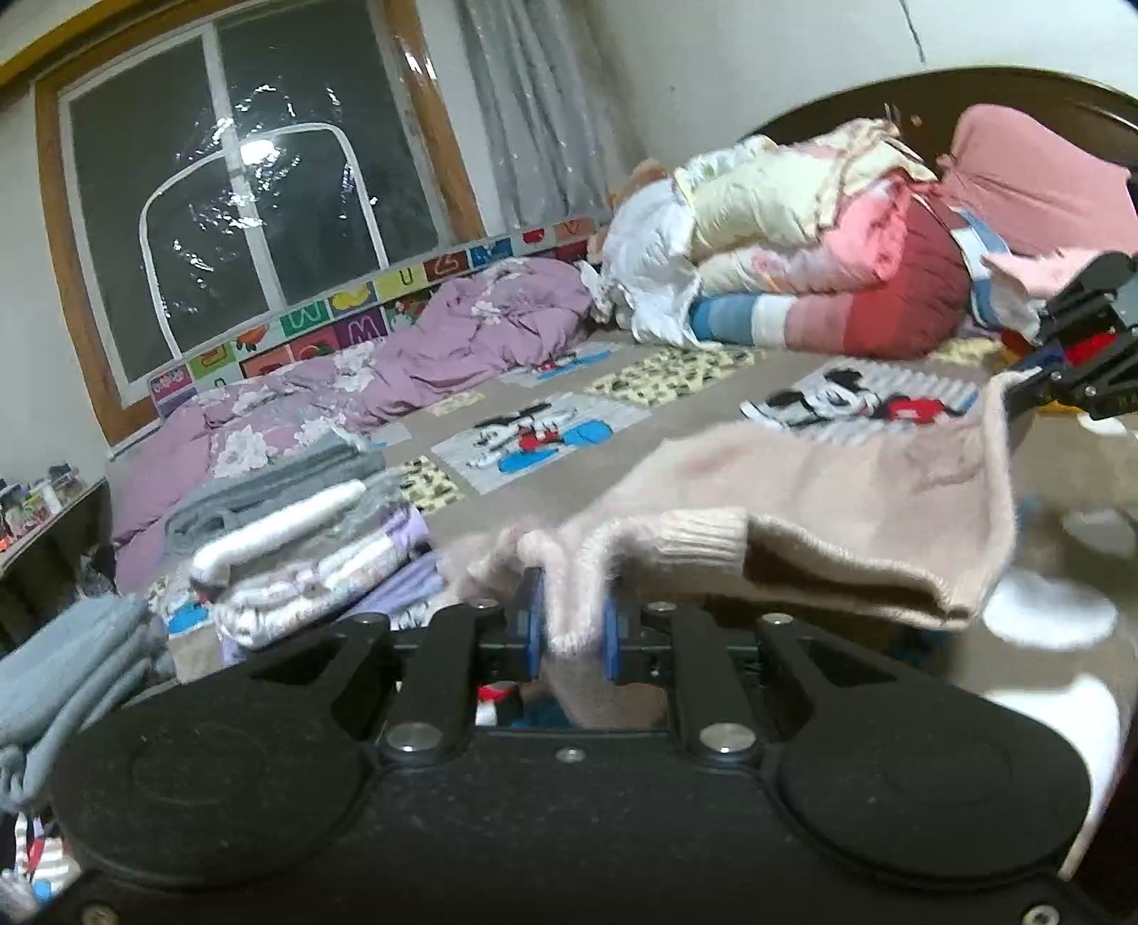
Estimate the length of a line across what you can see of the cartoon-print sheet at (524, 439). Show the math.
True size: about 30.4 cm
Edge pixels: (454, 470), (614, 400)
Size in pixels = sqrt((614 - 454)^2 + (470 - 400)^2) = 175 px
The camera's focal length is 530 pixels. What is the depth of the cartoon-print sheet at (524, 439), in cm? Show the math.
Distance = focal length * true size / size in pixels = 530 * 30.4 / 175 = 92.1 cm
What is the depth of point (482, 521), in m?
0.645
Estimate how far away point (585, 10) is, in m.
1.622
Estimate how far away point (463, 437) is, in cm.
100.9
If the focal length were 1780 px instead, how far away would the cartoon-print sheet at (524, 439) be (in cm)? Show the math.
Distance = focal length * true size / size in pixels = 1780 * 30.4 / 175 = 309.2 cm
